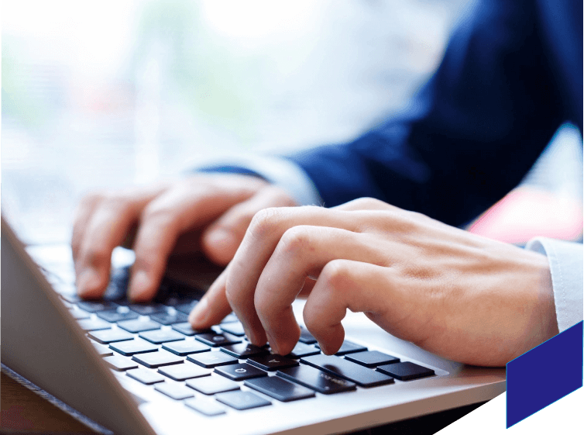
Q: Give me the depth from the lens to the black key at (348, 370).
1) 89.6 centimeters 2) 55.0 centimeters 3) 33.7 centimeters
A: 3
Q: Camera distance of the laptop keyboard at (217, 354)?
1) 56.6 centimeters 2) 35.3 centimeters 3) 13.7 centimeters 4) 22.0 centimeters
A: 2
